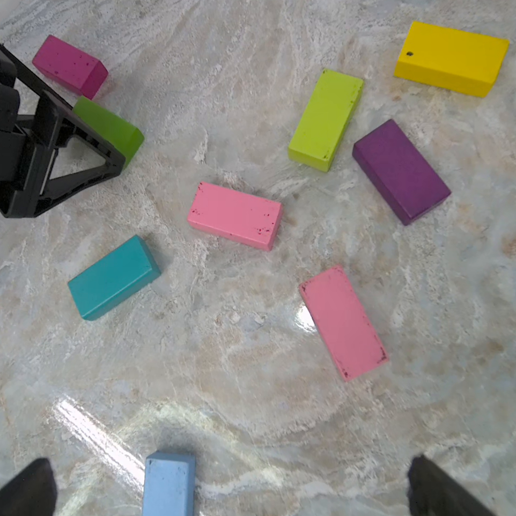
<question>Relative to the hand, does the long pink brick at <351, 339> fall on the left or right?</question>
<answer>Right.</answer>
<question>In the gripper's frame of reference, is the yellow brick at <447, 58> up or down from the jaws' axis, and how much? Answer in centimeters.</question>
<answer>Move 9.9 cm up.</answer>
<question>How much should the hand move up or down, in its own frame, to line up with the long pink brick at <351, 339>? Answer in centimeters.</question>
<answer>Move 4.1 cm down.</answer>
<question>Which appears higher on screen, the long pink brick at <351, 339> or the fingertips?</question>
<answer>The long pink brick at <351, 339> is higher in the photo.</answer>
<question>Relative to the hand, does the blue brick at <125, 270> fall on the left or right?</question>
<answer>Left.</answer>
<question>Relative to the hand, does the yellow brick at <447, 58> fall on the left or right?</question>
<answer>Right.</answer>
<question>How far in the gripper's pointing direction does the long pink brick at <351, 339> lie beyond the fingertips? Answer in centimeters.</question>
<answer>I'd say 11.2 cm.</answer>
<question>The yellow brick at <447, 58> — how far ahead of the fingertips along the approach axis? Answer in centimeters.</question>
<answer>Around 20.6 cm to go.</answer>
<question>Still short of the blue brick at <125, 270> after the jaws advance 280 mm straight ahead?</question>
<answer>No.</answer>
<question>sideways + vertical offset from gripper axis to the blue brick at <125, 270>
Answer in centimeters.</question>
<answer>Shift 7.9 cm left and 2.4 cm down.</answer>
